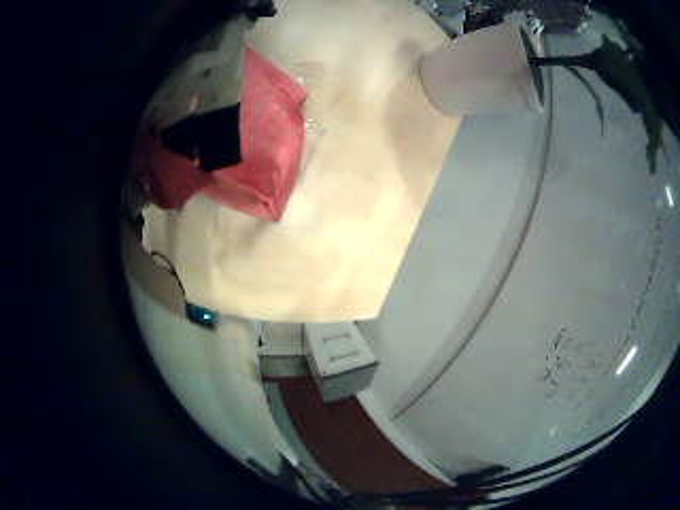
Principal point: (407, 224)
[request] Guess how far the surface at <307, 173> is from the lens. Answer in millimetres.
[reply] about 204 mm
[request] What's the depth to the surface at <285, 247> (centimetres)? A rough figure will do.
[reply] about 21 cm
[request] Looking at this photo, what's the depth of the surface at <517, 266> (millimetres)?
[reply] about 547 mm
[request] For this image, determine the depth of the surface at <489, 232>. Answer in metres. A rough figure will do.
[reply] about 0.66 m
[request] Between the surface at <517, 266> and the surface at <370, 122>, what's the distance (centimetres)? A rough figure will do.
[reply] about 68 cm
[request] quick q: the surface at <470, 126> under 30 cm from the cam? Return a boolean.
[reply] false
